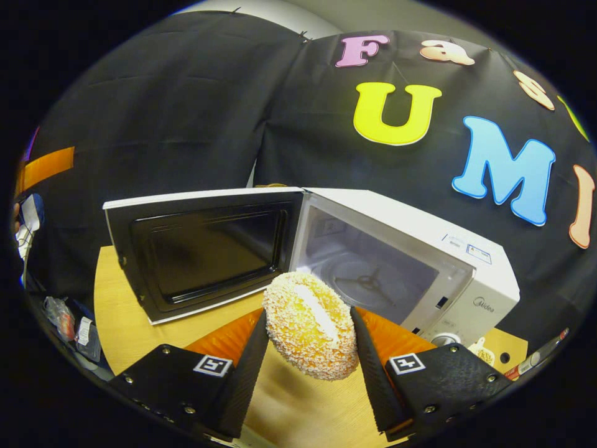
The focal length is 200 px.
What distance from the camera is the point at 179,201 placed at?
8.48 inches

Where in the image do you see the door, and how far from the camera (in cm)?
(201, 252), 27.6 cm

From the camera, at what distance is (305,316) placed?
115mm

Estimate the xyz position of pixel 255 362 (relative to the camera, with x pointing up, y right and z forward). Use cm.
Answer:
(-8.7, -2.5, 8.4)

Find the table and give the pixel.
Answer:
[114,310]

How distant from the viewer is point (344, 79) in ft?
2.08

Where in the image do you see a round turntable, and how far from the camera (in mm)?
[365, 284], 397 mm

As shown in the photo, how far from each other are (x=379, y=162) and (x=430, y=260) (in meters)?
0.52

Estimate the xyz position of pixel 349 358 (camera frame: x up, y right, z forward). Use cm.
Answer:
(-9.5, 3.0, 9.4)

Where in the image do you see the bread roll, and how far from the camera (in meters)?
(310, 325), 0.110 meters

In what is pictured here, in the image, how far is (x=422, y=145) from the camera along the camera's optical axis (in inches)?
19.53

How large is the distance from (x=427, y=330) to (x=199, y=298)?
0.36m

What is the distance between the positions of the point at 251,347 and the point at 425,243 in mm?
221

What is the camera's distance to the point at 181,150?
2.610 feet

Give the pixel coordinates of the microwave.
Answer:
[400,267]

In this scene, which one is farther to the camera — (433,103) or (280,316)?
(433,103)

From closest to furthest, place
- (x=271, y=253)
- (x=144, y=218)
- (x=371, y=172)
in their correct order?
(x=144, y=218)
(x=271, y=253)
(x=371, y=172)

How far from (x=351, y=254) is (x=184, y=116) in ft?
3.25

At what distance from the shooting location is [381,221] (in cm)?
25.5

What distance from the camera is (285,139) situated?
0.89 metres

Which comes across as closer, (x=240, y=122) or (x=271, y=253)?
(x=271, y=253)

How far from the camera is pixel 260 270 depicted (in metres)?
0.40
